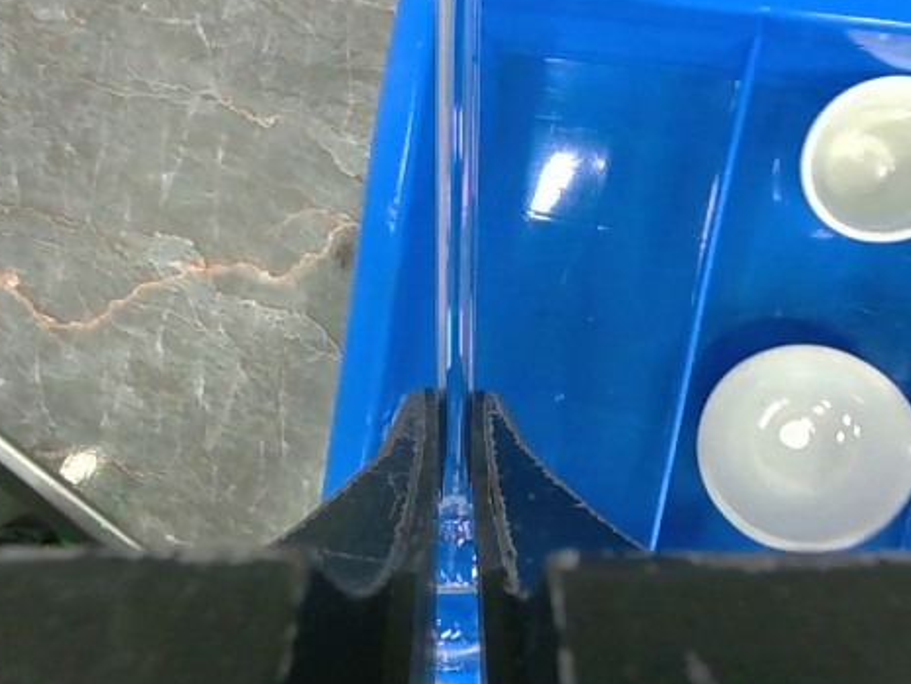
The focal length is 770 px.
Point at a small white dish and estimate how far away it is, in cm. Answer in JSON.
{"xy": [814, 447], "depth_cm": 24.2}
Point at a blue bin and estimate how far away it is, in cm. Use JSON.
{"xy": [653, 245], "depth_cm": 26.8}
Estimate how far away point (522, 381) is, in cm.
28.4
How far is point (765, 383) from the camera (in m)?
0.240
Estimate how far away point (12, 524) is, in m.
0.337
